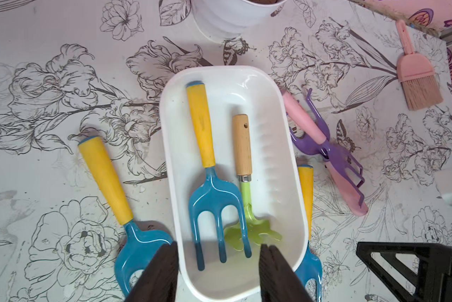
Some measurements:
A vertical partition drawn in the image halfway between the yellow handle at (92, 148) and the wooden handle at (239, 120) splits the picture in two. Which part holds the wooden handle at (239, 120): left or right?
right
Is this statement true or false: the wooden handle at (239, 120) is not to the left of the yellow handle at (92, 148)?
true
